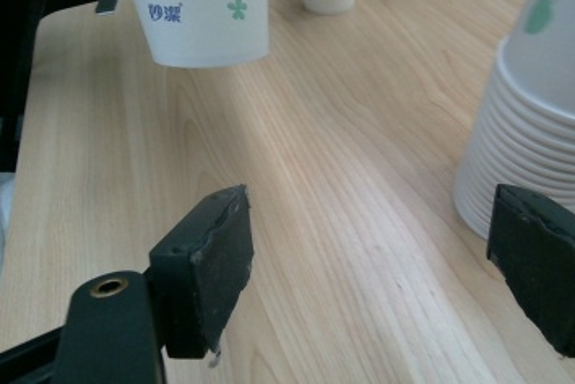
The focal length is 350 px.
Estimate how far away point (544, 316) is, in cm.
7.7
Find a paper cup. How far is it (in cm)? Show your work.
Position in the image: (205, 28)
Endpoints: (143, 30), (267, 30)
Apparent span = 267 − 143 = 124 px
Actual span ≈ 5.2 cm
Depth = focal length × actual span ÷ apparent span = 350 × 5.2 ÷ 124 = 14.7 cm
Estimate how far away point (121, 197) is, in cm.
23.7
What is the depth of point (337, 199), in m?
0.226
